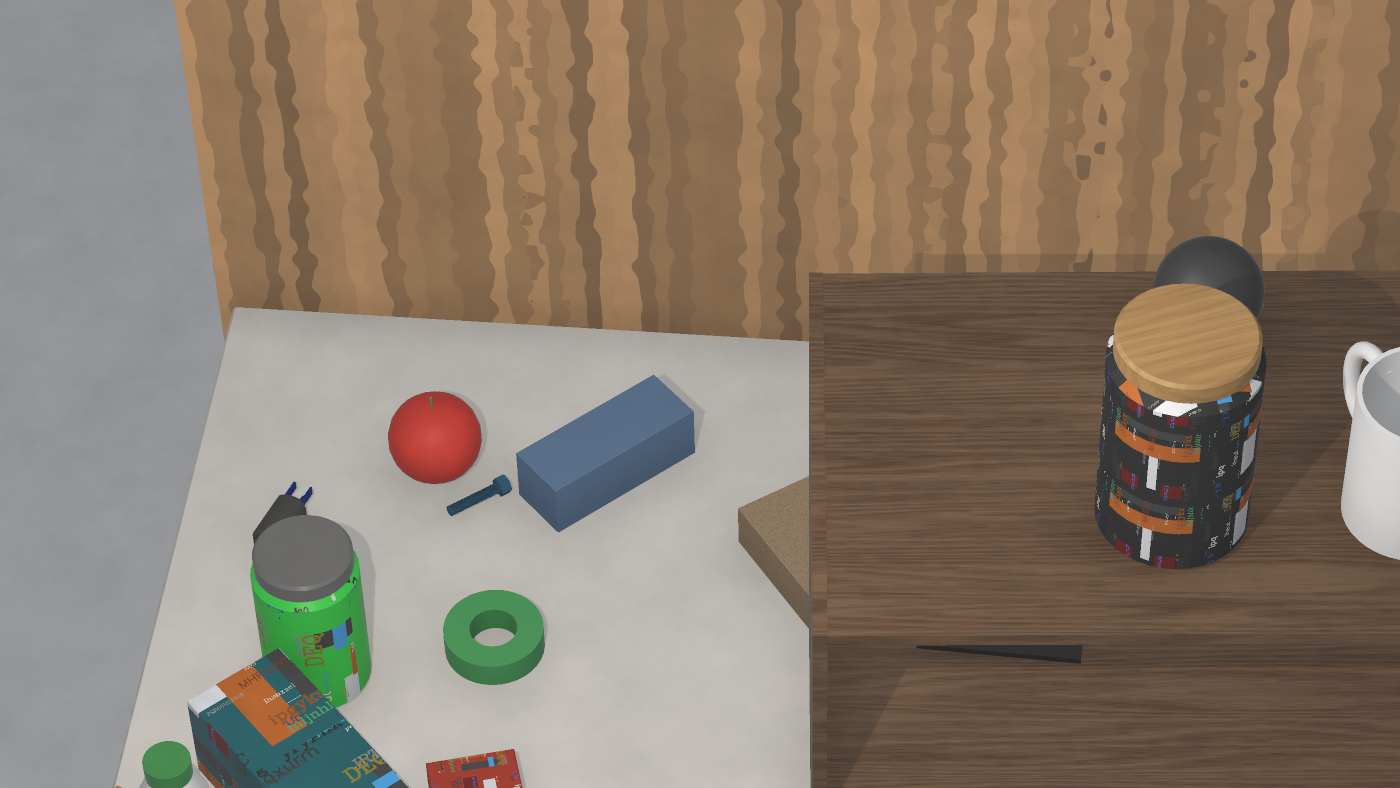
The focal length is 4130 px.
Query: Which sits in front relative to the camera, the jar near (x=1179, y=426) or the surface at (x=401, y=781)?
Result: The jar near (x=1179, y=426)
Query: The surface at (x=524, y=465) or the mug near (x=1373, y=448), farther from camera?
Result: The surface at (x=524, y=465)
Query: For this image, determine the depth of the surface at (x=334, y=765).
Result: 2.61 meters
